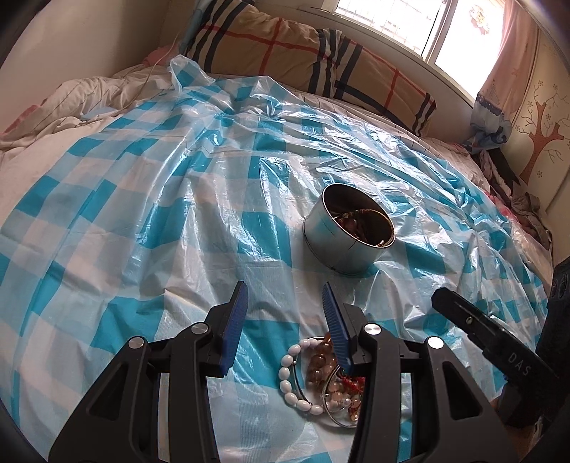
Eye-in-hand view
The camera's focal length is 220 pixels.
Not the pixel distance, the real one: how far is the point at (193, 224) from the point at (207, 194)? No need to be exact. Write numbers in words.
four centimetres
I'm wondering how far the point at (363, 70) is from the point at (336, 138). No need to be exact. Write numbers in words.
fifty-six centimetres
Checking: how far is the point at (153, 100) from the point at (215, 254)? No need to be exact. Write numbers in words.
forty-five centimetres
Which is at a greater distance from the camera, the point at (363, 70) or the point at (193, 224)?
the point at (363, 70)
